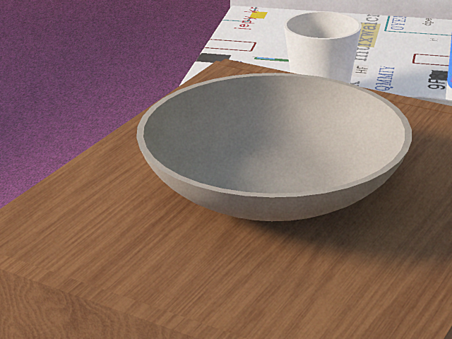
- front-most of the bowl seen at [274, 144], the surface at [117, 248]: The surface at [117, 248].
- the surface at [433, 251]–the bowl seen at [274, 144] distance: 10.8 cm.
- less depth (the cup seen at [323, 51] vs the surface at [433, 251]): The surface at [433, 251].
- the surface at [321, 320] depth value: 38.6 cm.
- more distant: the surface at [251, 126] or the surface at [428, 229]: The surface at [251, 126].
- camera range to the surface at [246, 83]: 51.1 cm.
